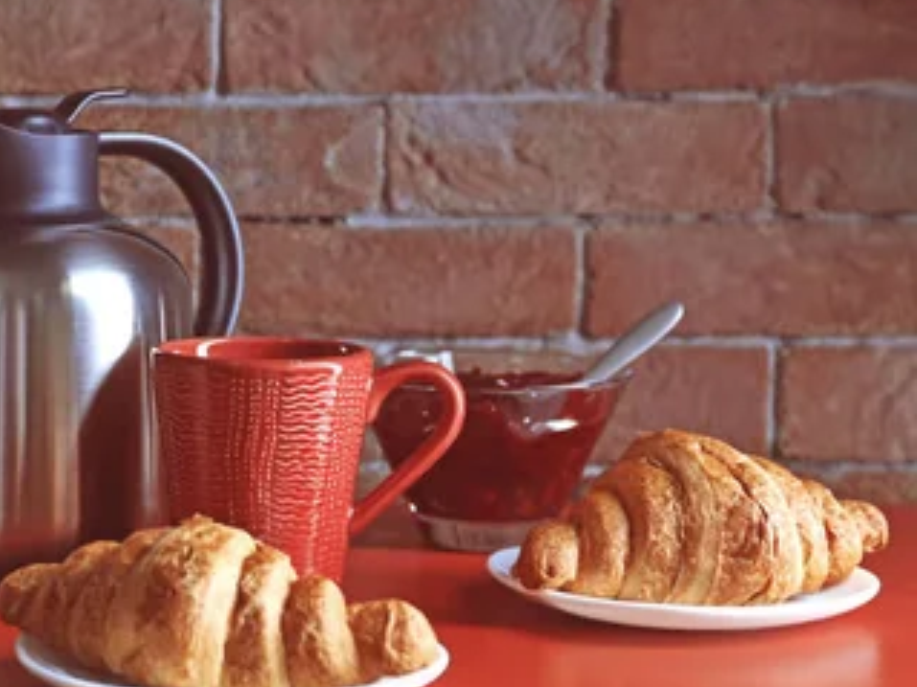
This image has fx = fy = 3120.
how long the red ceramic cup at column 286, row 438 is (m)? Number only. 0.1
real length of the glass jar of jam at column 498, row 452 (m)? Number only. 0.1
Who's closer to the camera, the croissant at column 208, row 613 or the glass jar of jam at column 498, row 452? croissant
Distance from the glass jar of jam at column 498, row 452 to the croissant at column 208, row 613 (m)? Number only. 0.3
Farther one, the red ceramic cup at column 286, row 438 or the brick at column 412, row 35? brick
